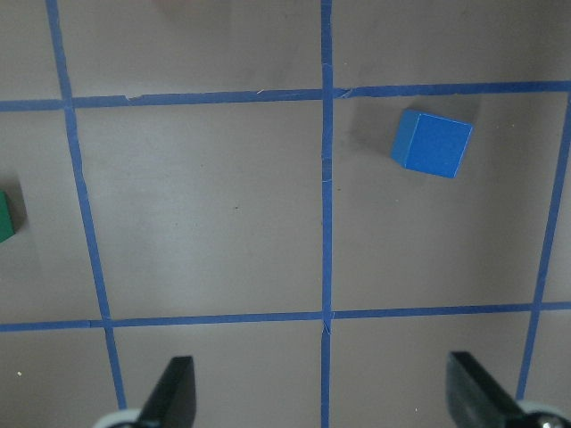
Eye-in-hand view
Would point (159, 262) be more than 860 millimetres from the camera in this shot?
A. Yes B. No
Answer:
B
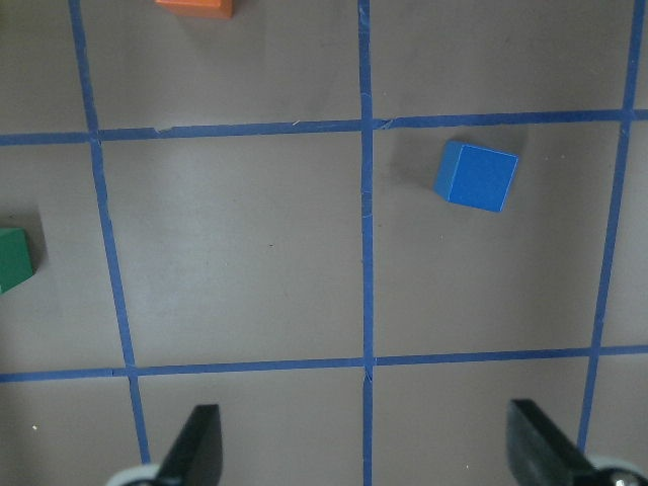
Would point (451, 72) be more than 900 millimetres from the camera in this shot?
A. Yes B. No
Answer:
B
